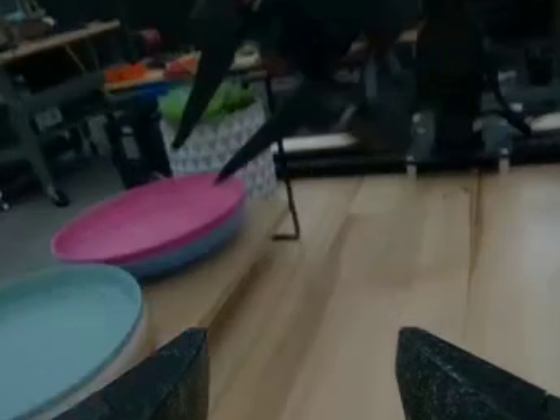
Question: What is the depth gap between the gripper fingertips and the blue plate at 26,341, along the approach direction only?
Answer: 25.1 centimetres

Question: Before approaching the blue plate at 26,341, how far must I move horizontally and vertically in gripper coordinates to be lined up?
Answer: Left 18.8 centimetres; down 13.1 centimetres

